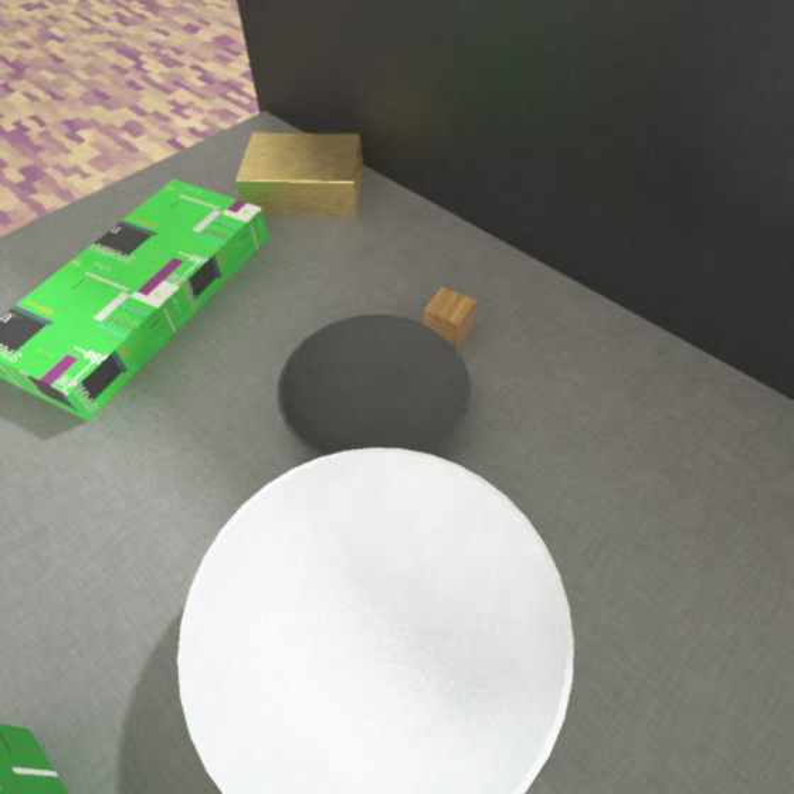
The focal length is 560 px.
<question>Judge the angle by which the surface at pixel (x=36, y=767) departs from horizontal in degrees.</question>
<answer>90</answer>
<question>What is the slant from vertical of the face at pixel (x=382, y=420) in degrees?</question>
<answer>90</answer>
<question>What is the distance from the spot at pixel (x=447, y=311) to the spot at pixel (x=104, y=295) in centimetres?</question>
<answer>27</answer>
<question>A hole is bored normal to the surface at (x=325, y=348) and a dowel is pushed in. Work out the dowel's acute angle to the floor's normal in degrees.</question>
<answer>43</answer>
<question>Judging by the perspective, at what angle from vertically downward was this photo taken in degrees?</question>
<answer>36</answer>
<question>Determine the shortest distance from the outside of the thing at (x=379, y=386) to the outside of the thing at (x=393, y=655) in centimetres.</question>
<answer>2</answer>
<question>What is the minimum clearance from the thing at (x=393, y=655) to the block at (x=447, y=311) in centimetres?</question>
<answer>14</answer>
